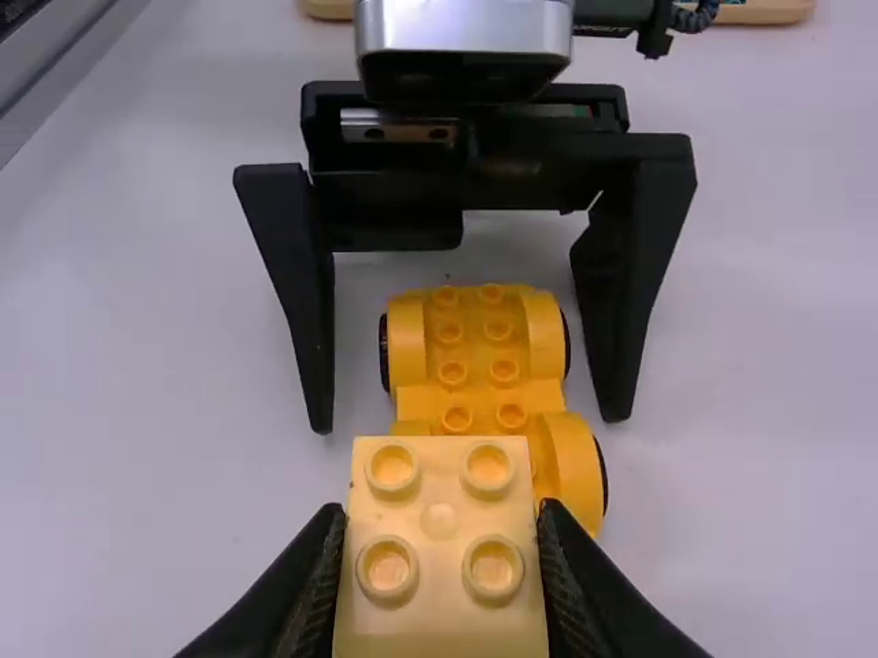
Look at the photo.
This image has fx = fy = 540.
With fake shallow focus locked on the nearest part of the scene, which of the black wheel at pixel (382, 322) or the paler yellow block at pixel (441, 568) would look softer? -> the black wheel
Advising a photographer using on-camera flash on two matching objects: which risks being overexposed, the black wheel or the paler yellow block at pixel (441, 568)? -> the paler yellow block
